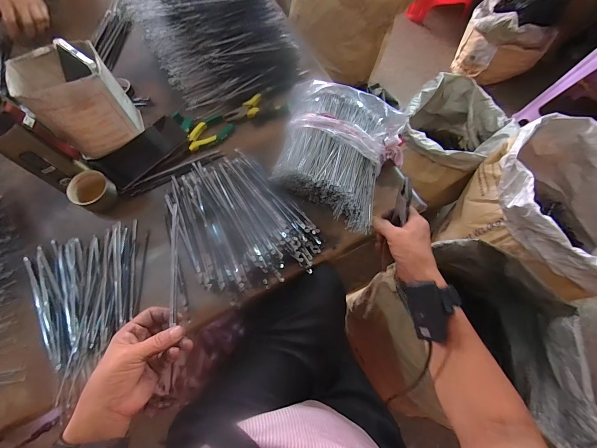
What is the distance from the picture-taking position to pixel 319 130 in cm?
48.2

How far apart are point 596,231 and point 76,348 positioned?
1.140m

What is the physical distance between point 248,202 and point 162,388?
0.755 m

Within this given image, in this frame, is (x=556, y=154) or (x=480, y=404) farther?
(x=556, y=154)

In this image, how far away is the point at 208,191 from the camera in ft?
1.576

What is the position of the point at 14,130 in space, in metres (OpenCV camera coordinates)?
(-0.384, -0.127, 0.395)

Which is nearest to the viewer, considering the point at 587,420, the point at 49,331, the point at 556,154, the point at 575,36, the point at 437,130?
the point at 49,331

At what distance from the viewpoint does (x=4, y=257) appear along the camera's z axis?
47.9 centimetres

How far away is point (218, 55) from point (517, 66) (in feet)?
4.768

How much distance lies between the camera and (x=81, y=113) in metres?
0.462

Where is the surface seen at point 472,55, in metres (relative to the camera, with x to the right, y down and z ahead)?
(0.846, -0.818, 1.418)

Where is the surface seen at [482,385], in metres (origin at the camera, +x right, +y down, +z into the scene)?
(0.204, 0.178, 0.323)

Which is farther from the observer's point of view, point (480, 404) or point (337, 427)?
point (337, 427)

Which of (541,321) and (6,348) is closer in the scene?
(6,348)

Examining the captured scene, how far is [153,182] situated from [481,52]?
5.199 feet

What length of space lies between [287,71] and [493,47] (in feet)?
4.092

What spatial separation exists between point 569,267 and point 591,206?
31.7 cm

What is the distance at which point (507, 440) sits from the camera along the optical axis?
0.954 feet

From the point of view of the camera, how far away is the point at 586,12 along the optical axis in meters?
1.405

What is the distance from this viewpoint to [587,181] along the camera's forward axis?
728mm

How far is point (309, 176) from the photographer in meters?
0.459

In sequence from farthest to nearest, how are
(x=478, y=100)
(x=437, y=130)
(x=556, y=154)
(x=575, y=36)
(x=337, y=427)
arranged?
(x=575, y=36), (x=437, y=130), (x=478, y=100), (x=556, y=154), (x=337, y=427)

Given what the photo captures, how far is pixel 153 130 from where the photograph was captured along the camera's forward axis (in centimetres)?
58.3
